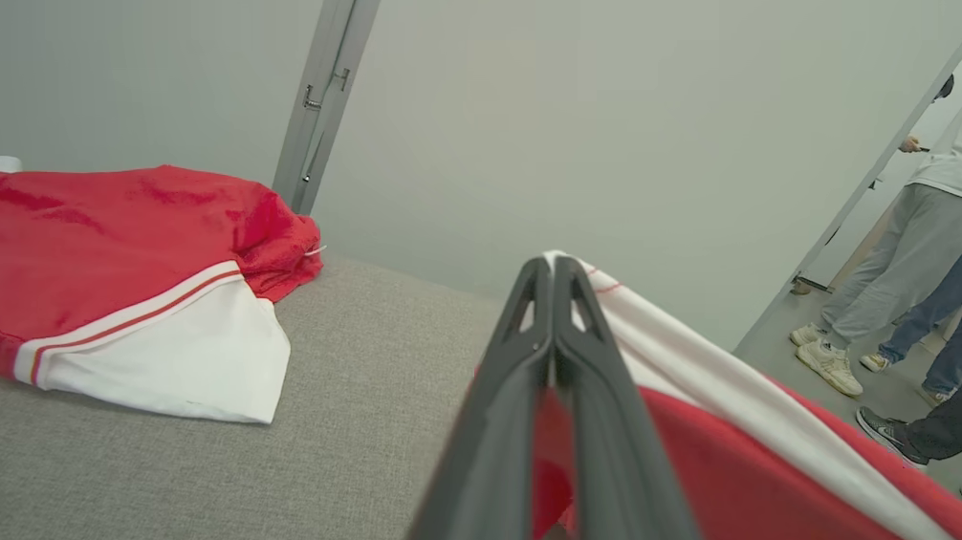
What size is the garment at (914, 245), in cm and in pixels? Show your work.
Actual size ≈ 61.6 cm
Edge pixels: (850, 341), (950, 194)
Apparent size = sqrt((950 - 850)^2 + (341 - 194)^2) = 178 px
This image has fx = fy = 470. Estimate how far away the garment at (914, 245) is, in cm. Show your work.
Depth = focal length * actual size / apparent size = 470 * 61.6 / 178 = 162.7 cm
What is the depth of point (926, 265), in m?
1.61
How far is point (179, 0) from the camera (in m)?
0.59
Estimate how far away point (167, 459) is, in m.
0.24
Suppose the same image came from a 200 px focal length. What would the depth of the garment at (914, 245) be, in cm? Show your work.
Depth = focal length * actual size / apparent size = 200 * 61.6 / 178 = 69.2 cm
